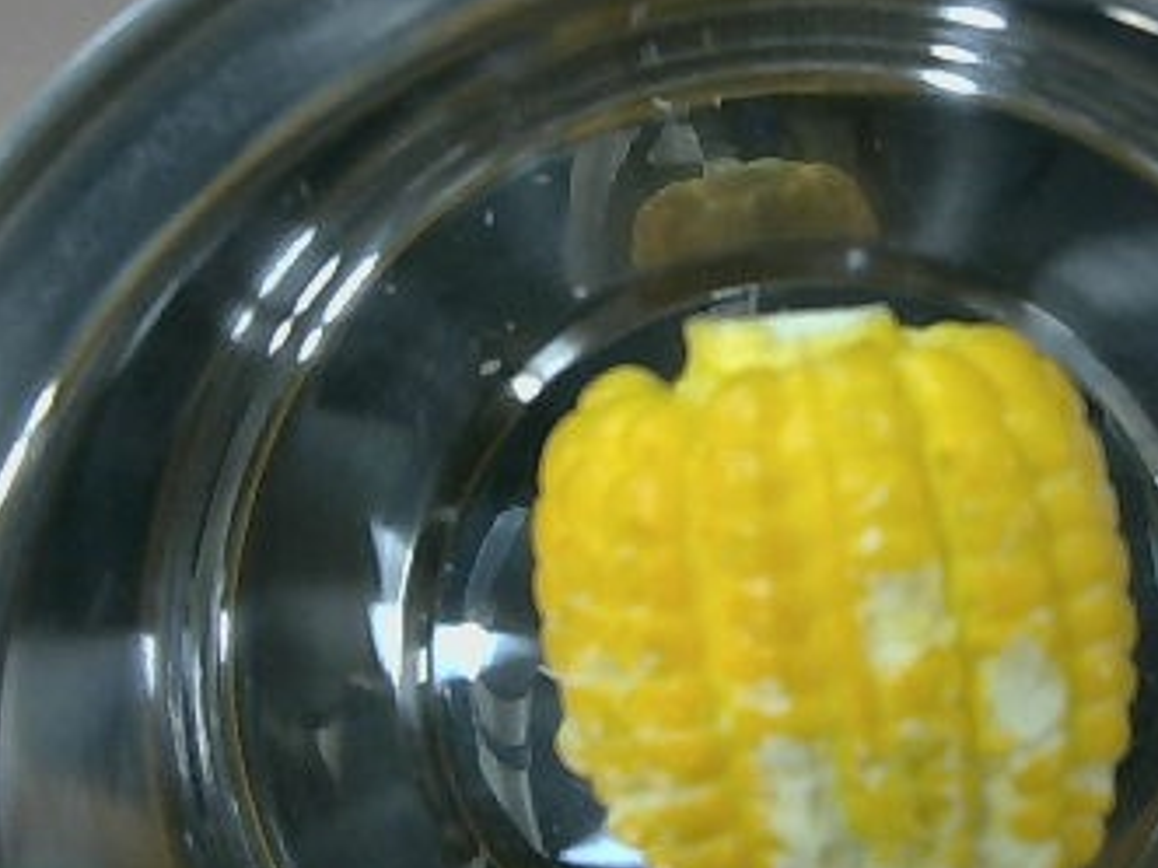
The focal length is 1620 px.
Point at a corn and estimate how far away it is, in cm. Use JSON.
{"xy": [834, 554], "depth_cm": 14.0}
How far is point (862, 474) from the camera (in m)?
0.14
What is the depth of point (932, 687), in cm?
14.0
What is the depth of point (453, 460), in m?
0.26
